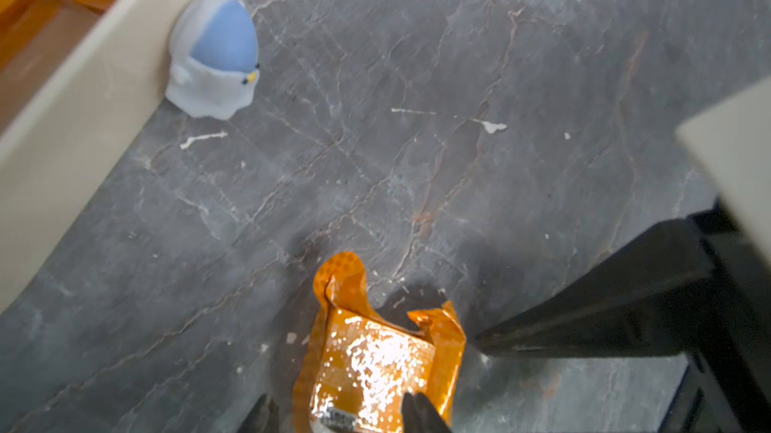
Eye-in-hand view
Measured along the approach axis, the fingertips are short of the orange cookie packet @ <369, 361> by 1.5 centimeters.
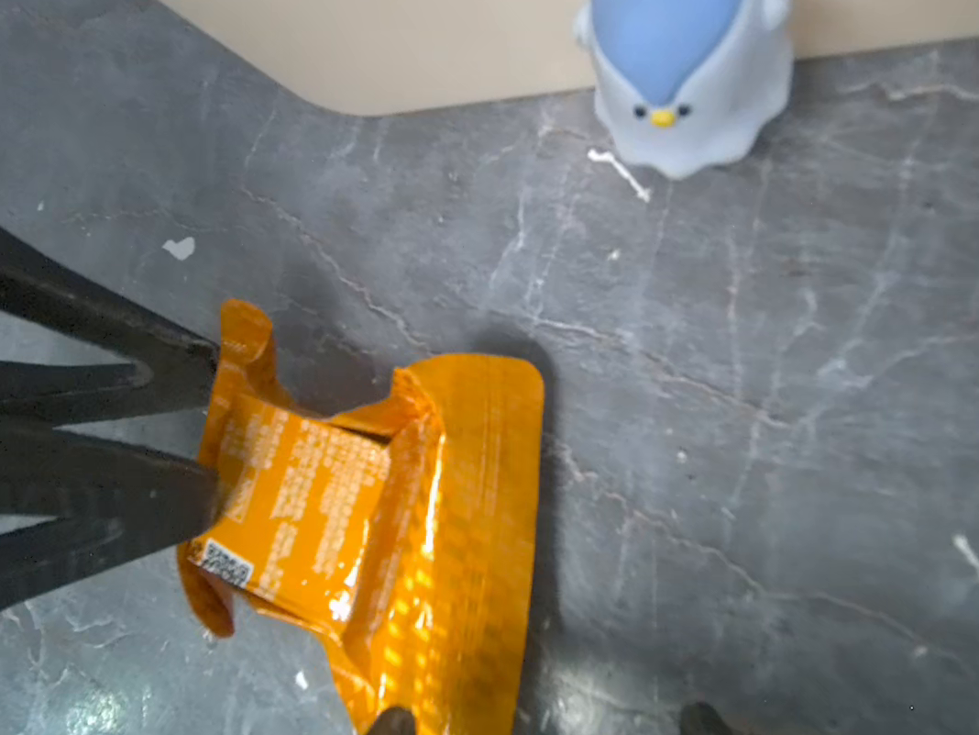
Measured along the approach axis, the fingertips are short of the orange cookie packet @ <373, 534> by 2.1 centimeters.
